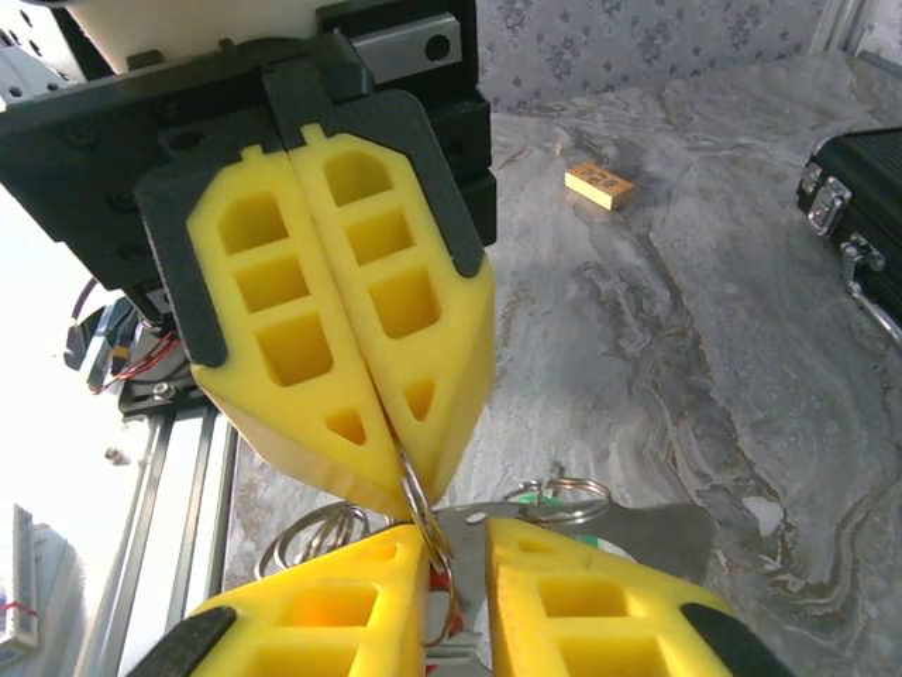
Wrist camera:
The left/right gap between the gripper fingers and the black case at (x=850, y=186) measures 278 millimeters right.
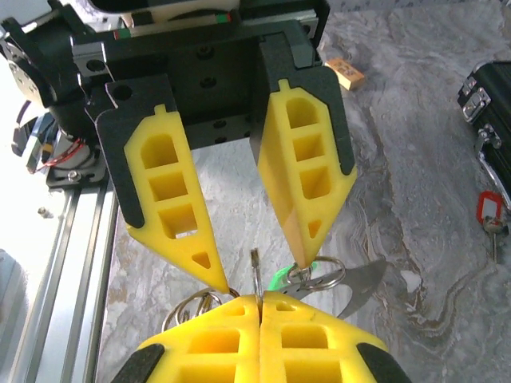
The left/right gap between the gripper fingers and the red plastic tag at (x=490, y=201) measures 263 millimeters right.
